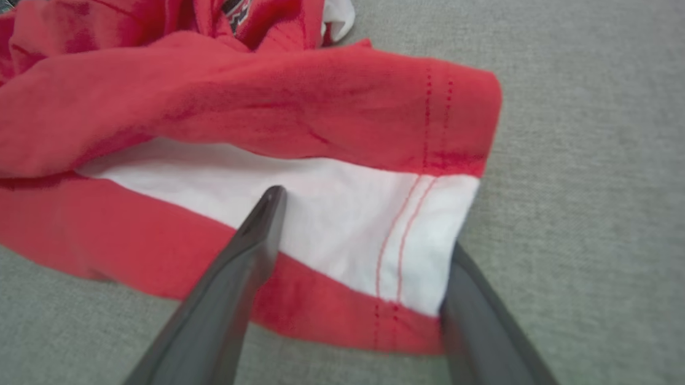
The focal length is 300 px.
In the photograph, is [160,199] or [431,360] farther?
[160,199]

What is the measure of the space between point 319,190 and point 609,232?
0.091 metres

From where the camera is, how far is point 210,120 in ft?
0.334

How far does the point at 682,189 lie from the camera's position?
88mm

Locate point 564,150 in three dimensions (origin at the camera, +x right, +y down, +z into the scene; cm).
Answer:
(7.8, -1.5, 10.3)

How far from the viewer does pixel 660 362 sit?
69 mm

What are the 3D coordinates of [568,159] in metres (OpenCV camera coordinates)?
(0.078, -0.011, 0.101)

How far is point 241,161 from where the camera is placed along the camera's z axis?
0.396ft

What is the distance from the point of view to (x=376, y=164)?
10.6 cm

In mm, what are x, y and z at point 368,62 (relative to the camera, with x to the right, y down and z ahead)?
(7, -37, 84)

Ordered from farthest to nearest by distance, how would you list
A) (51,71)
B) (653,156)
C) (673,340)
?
1. (51,71)
2. (653,156)
3. (673,340)

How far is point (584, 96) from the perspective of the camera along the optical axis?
0.376ft

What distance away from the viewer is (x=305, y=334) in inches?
3.61

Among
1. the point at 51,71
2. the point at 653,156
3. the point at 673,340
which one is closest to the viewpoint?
the point at 673,340

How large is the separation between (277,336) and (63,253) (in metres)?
0.098

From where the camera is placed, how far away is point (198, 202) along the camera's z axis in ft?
0.376

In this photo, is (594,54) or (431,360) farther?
(594,54)

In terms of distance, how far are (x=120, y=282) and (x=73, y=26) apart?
11.2 cm

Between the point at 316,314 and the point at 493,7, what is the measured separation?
0.186m

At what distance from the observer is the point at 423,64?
83mm

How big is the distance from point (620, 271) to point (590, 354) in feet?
0.083

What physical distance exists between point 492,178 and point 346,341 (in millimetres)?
70

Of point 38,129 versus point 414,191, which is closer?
point 414,191
